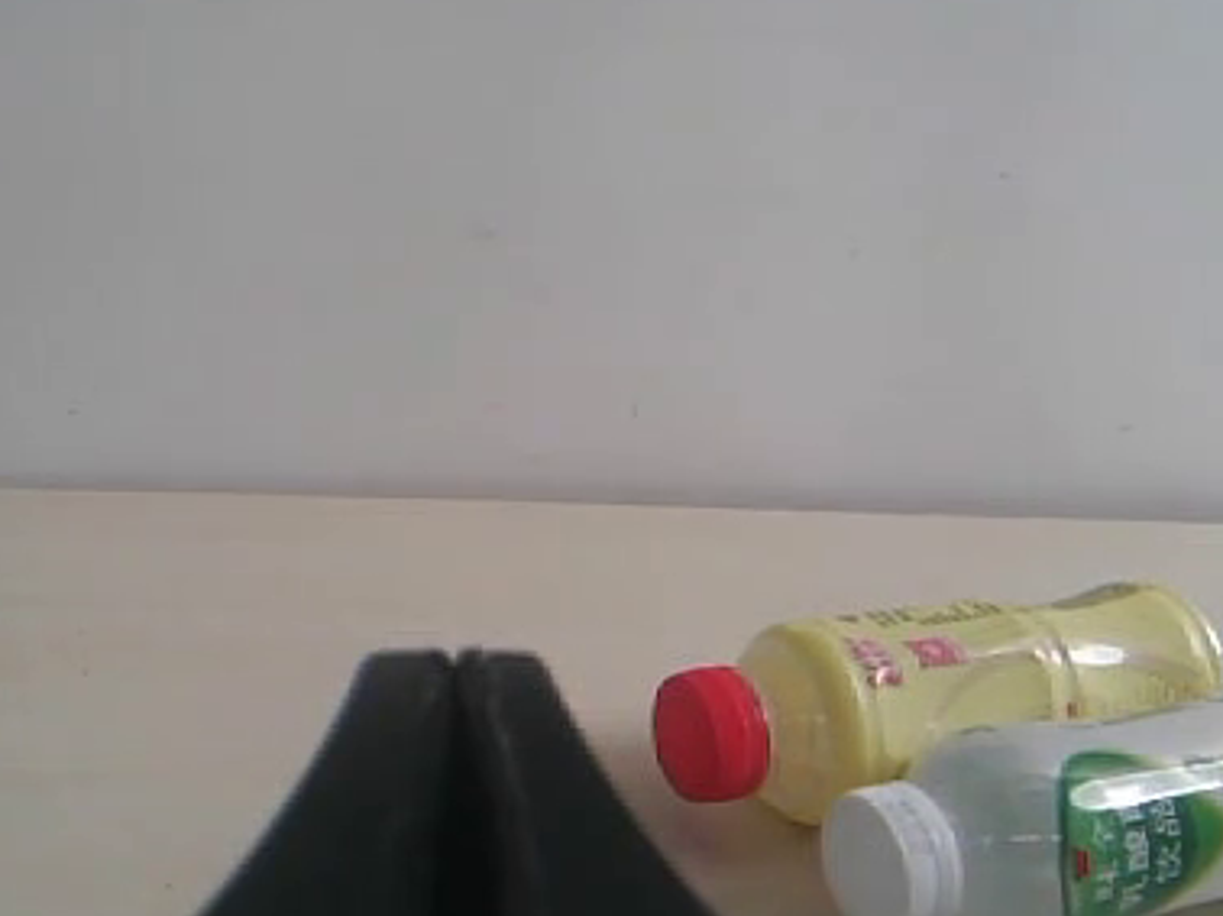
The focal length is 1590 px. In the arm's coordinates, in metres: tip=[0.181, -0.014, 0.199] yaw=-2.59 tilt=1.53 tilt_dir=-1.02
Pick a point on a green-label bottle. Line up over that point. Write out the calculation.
Green-label bottle: pixel (1137, 823)
Spot straight below the gripper: below the picture
Error right in the picture ≈ 0.205 m
Error up in the picture ≈ 0.263 m
Picture right, in the arm's axes = (cos(yaw), sin(yaw)) = (cos(-2.59), sin(-2.59)) = (-0.852, -0.524)
Picture up, in the arm's axes = (-sin(yaw), cos(yaw)) = (0.524, -0.852)
Move = error right × picture right + error up × picture up = 0.205 × (-0.852, -0.524) + 0.263 × (0.524, -0.852) = (-0.037, -0.331) m
Goal = tip + move = (0.181, -0.014) + (-0.037, -0.331) = (0.144, -0.345) m
Length of the move = √((-0.037)² + (-0.331)²) = 0.333 m
Lined up already (within 0.02 m)? 0.333 ≥ 0.02, so no
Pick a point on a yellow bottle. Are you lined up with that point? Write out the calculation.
Yellow bottle: pixel (975, 678)
Spot straight below the gripper: below the picture
Error right in the picture ≈ 0.181 m
Error up in the picture ≈ 0.331 m
Picture right, in the arm's axes = (cos(yaw), sin(yaw)) = (cos(-2.59), sin(-2.59)) = (-0.852, -0.524)
Picture up, in the arm's axes = (-sin(yaw), cos(yaw)) = (0.524, -0.852)
Move = error right × picture right + error up × picture up = 0.181 × (-0.852, -0.524) + 0.331 × (0.524, -0.852) = (0.019, -0.377) m
Goal = tip + move = (0.181, -0.014) + (0.019, -0.377) = (0.200, -0.391) m
Length of the move = √(0.019² + (-0.377)²) = 0.377 m
Lined up (within 0.02 m)? 0.377 ≥ 0.02, so no
